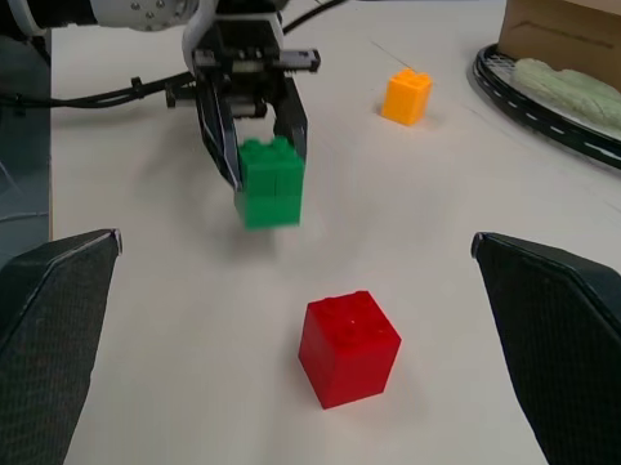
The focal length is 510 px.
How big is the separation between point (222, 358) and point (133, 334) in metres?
0.04

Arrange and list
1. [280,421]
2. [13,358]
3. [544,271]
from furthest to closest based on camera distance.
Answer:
[280,421], [544,271], [13,358]

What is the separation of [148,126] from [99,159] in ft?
0.19

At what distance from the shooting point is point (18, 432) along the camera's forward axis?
0.06 m

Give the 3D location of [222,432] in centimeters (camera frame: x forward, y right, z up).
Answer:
(20.8, -3.6, -8.2)

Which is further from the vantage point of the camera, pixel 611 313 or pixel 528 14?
pixel 528 14

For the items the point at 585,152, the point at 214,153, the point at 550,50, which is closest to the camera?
the point at 214,153

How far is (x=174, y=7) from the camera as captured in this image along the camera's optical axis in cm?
32.3

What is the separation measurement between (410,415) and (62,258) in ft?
0.62

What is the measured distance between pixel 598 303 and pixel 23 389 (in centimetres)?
7.5

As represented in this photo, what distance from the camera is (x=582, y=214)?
379mm

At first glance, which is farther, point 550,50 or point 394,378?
point 550,50

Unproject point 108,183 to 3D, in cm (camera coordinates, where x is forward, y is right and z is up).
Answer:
(33.4, -13.7, 3.3)

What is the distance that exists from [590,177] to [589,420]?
413 millimetres

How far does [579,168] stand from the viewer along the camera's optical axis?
441mm

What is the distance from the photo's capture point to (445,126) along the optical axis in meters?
0.47

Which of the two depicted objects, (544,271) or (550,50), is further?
(550,50)

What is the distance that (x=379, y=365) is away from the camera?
21.8cm

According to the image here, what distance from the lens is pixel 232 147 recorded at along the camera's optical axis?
27.0 centimetres

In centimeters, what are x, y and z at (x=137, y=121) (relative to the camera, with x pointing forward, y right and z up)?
(40.4, -14.2, 9.1)

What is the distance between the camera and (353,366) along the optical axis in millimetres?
211

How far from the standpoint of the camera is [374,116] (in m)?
0.47

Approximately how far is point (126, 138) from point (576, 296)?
1.203 feet
